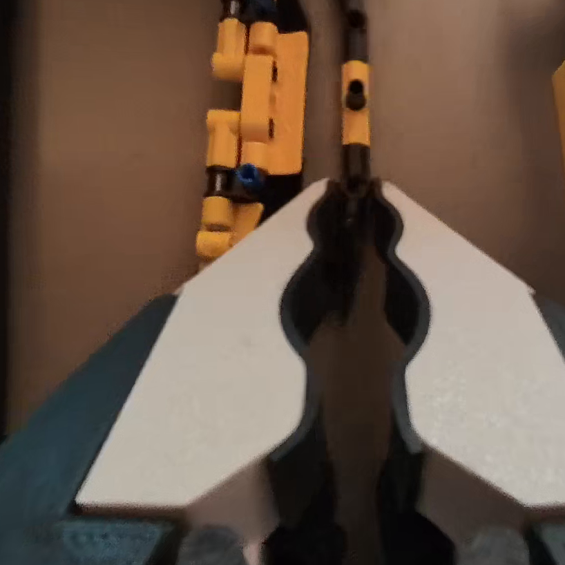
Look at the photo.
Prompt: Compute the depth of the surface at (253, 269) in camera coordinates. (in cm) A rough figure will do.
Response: 10

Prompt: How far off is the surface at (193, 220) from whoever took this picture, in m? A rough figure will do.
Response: 0.16

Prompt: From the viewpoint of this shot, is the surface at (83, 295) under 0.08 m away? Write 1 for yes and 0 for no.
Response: 0

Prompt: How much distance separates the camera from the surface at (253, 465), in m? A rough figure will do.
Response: 0.07

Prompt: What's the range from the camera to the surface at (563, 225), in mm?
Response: 148

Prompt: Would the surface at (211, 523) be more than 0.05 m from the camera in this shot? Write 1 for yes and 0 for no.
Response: 1

